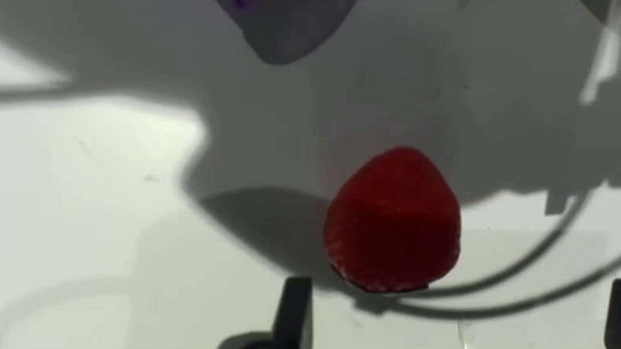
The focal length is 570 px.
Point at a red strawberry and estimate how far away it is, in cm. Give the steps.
Pixel: (392, 219)
Endpoints: (332, 265), (450, 190)
Span in pixels = sqrt((450 - 332)**2 + (265 - 190)**2) = 140 px
Real span ~ 4.4 cm
Distance = focal length * real span / span in pixels = 570 * 4.4 / 140 = 17.9 cm
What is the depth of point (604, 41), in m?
0.192
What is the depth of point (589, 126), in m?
0.205
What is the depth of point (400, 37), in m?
0.182
